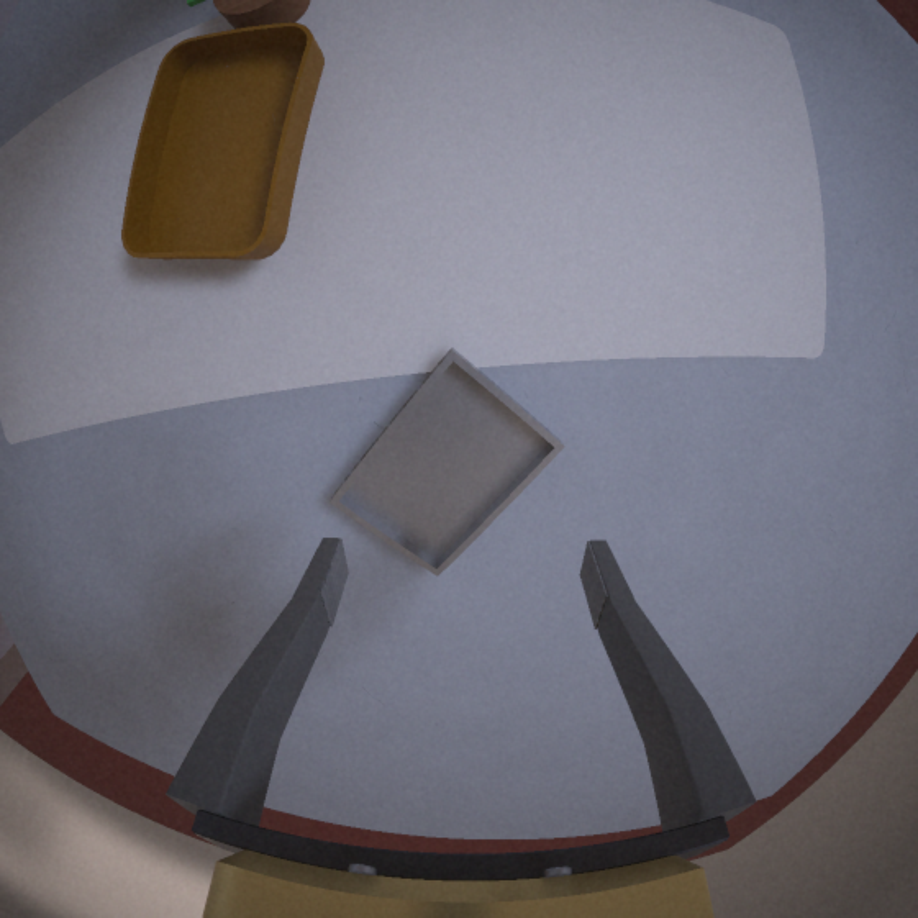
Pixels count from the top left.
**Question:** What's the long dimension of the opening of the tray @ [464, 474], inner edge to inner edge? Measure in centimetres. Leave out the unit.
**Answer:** 9.6

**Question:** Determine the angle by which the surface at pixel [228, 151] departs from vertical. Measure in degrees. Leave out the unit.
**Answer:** 90

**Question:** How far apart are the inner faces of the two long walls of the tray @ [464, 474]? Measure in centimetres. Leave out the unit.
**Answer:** 6.8

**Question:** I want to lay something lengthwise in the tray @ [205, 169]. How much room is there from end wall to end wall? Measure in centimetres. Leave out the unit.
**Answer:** 12.4

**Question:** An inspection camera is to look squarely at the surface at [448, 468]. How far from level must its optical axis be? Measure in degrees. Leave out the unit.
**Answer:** 90

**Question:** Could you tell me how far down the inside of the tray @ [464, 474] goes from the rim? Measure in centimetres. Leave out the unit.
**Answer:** 0.9

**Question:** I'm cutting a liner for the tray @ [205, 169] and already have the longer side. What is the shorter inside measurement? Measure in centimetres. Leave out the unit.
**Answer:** 8.6

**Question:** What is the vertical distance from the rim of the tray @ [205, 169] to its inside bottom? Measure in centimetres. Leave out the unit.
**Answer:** 2.2

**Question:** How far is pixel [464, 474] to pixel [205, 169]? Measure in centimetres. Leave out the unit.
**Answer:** 22.3

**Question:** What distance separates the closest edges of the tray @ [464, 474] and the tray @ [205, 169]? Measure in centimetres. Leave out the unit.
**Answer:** 10.3

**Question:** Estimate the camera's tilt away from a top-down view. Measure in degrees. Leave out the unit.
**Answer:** 21

